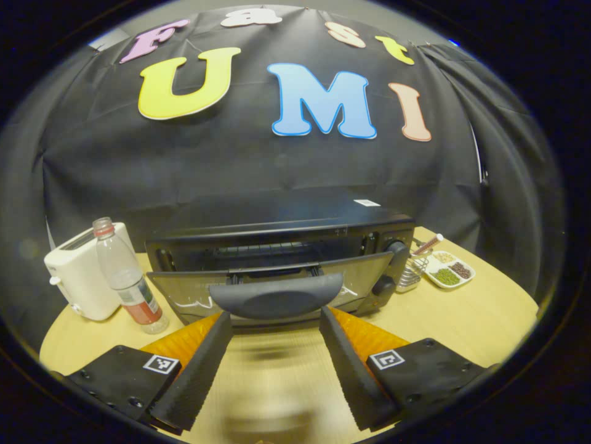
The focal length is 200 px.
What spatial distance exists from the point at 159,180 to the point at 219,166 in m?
0.191

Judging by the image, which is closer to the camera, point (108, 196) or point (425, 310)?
point (425, 310)

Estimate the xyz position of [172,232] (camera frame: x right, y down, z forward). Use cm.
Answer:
(-14.0, 1.3, 19.2)

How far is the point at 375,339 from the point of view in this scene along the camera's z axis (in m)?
0.089

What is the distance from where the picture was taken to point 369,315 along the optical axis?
0.298 metres

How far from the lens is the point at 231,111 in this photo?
0.466 metres

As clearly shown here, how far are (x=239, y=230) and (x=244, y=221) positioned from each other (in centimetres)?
3.1

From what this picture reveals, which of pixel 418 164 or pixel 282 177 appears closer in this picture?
pixel 282 177

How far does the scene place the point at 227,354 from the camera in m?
0.215

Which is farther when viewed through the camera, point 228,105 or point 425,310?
point 228,105

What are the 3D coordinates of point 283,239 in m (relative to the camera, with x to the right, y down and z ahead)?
(-0.012, 0.020, 0.200)

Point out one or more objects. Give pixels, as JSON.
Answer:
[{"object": "wooden bench", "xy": [466, 314]}, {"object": "black electric oven", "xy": [282, 247]}]

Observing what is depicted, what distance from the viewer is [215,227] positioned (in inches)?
8.04

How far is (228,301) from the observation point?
120mm

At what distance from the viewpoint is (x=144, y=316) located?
204 millimetres

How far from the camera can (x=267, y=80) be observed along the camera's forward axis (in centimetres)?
46.3

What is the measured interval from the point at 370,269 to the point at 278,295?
10.2 centimetres

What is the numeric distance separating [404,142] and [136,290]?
92.5cm
